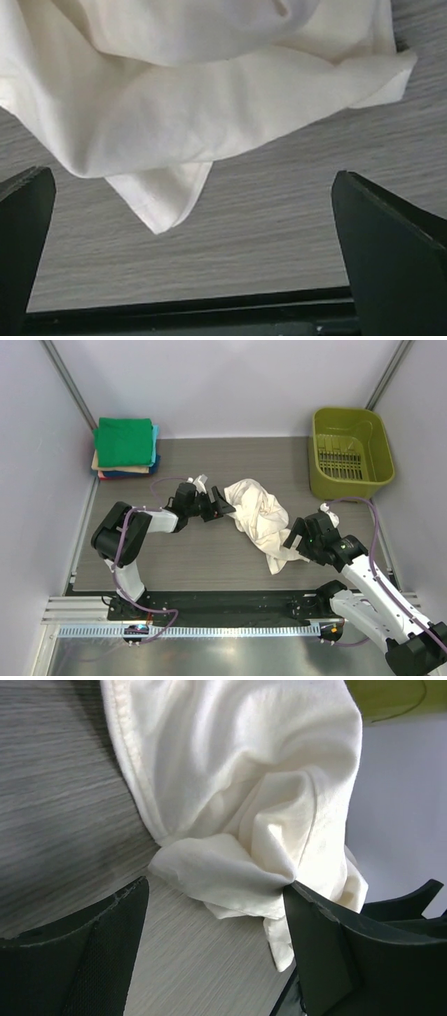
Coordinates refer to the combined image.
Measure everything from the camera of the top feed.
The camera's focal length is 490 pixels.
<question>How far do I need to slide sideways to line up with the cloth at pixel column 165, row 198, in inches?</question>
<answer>left: 0.5</answer>
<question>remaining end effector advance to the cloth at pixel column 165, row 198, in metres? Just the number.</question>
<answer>0.043</answer>
